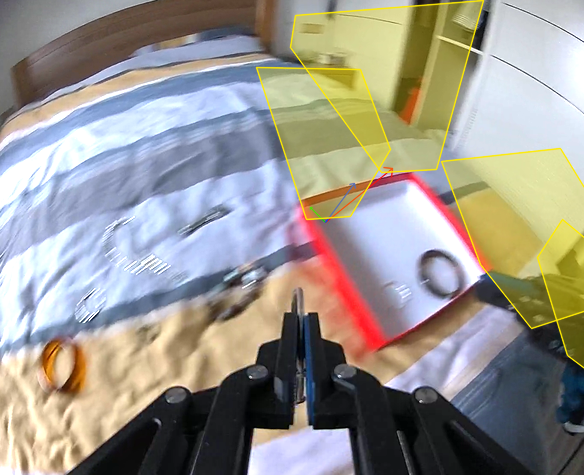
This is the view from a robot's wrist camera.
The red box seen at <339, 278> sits 288 mm from the camera.
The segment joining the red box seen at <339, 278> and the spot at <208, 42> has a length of 1562 mm.
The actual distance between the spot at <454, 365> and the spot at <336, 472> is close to 179 mm.
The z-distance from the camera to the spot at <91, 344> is 224 mm.
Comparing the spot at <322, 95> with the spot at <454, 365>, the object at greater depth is the spot at <322, 95>.
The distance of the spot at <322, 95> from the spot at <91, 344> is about 811 mm.
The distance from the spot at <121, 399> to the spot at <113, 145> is 589 mm.
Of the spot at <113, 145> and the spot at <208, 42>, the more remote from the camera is the spot at <208, 42>.
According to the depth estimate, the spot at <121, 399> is 195 mm from the camera.
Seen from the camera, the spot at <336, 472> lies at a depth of 165 mm.
